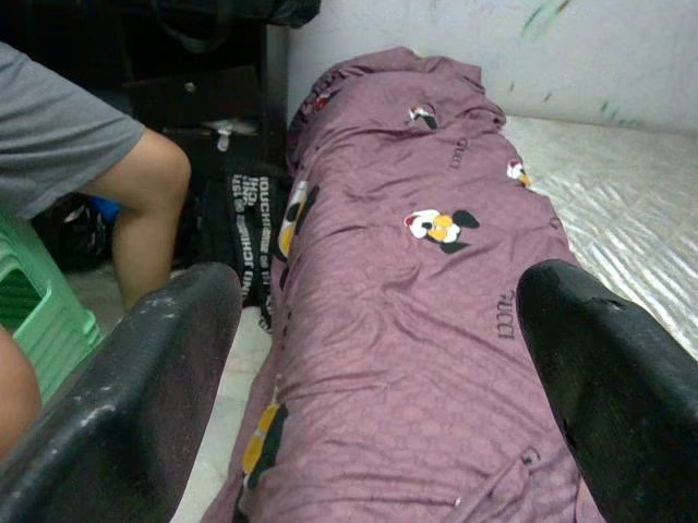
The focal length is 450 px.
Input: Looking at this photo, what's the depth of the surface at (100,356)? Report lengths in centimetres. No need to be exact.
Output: Approximately 6 cm.
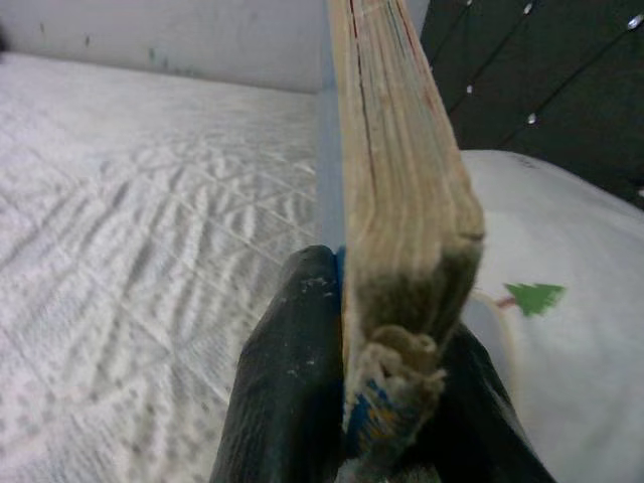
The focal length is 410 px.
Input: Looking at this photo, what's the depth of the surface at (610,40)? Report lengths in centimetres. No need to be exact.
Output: Approximately 61 cm.
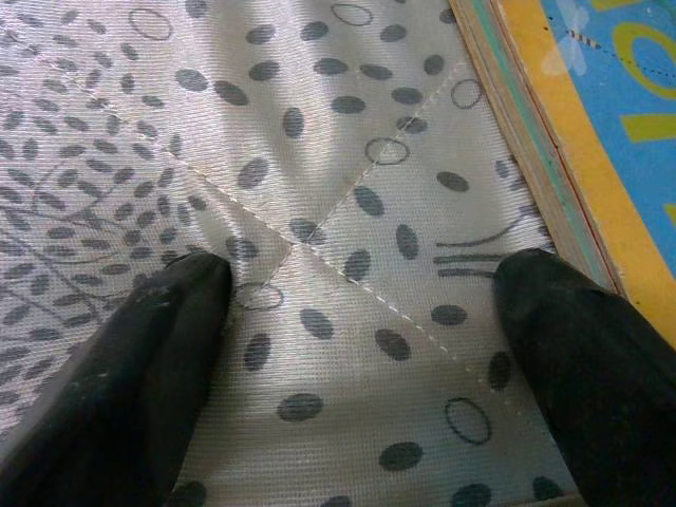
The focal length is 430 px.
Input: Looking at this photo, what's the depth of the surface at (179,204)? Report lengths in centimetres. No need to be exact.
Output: Approximately 10 cm.
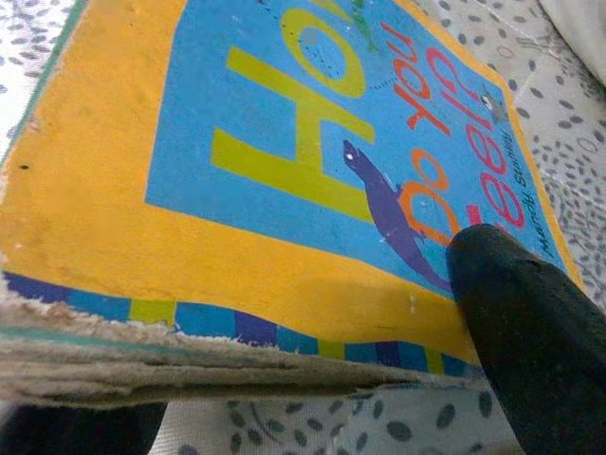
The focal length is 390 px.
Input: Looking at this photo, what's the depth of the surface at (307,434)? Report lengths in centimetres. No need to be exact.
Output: Approximately 11 cm.
